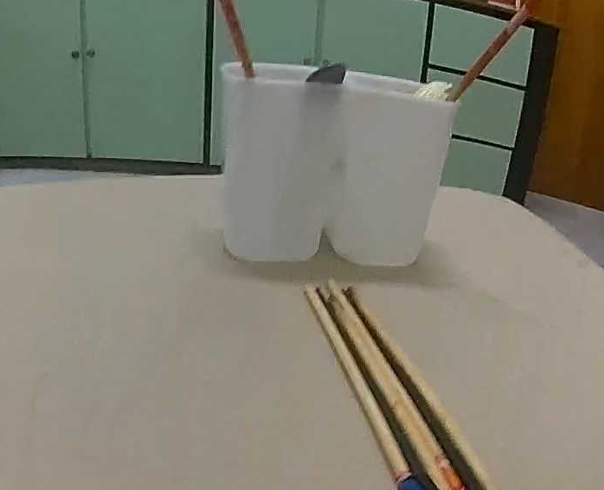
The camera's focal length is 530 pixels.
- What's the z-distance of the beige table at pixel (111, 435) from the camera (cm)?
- 19.9 cm
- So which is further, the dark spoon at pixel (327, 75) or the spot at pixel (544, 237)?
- the spot at pixel (544, 237)
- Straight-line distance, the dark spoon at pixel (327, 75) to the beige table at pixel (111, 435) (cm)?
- 22.4 cm
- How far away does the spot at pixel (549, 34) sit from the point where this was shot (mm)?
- 1615 mm
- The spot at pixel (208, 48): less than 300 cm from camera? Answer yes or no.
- yes
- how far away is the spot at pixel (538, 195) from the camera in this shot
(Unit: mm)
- 2391 mm
